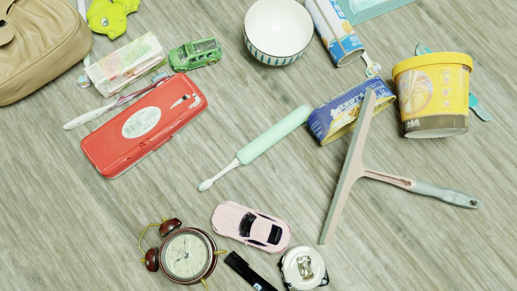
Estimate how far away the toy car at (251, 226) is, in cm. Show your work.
Opposite edges: (213, 212), (289, 241)
Real span ≈ 12.3 cm
Apparent span = √((289 - 213)² + (241 - 212)²) = 81 px
Focal length ≈ 370 px
Depth = focal length · real span / apparent span = 370 · 12.3 / 81 = 56.2 cm
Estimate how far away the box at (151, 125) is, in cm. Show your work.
Opposite edges: (92, 164), (199, 89)
Real span ≈ 20.7 cm
Apparent span = √((199 - 92)² + (164 - 89)²) = 131 px
Depth = focal length · real span / apparent span = 370 · 20.7 / 131 = 58.5 cm
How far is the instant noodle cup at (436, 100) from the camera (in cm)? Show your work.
Opposite edges: (432, 52), (432, 138)
Real span ≈ 13.7 cm
Apparent span = 138 - 52 = 86 px
Depth = focal length · real span / apparent span = 370 · 13.7 / 86 = 58.9 cm
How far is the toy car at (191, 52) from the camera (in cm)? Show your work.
Opposite edges: (168, 62), (220, 47)
Real span ≈ 9.0 cm
Apparent span = √((220 - 168)² + (62 - 47)²) = 54 px
Depth = focal length · real span / apparent span = 370 · 9.0 / 54 = 61.7 cm
